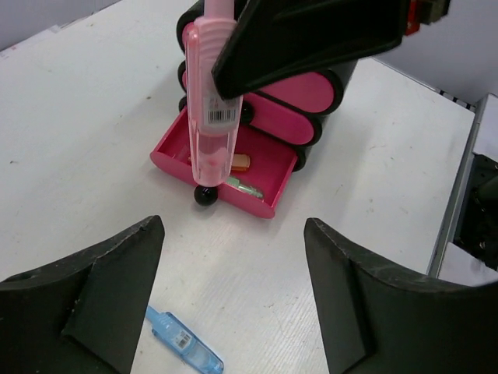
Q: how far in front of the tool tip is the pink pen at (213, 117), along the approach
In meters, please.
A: 0.030
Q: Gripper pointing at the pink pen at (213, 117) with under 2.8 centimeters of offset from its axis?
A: nope
